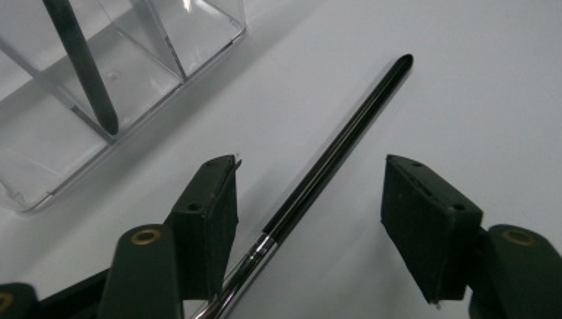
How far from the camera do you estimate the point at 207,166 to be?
0.09 meters

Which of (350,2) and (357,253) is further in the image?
(350,2)

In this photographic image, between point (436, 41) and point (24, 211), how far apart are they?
19.2 centimetres

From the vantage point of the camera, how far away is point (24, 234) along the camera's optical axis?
0.12 meters

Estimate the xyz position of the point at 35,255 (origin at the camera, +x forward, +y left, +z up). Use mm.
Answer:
(115, 91, -35)

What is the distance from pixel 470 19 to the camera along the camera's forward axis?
0.16 m

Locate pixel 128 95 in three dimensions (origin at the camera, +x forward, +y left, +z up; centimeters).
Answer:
(14.0, 6.8, 2.8)

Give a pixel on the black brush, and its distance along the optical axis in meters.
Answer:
(332, 157), 0.124 meters

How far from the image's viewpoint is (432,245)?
0.07 meters

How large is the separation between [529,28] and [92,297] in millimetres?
202

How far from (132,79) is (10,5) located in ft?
0.30

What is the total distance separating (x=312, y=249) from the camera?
11.4 centimetres

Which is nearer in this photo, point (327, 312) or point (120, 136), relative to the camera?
point (327, 312)

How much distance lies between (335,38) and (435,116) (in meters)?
0.06

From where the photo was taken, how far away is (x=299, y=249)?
4.50 inches

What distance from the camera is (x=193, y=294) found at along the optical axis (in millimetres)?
71

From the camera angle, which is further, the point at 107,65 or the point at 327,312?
the point at 107,65

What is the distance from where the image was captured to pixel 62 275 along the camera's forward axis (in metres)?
0.11
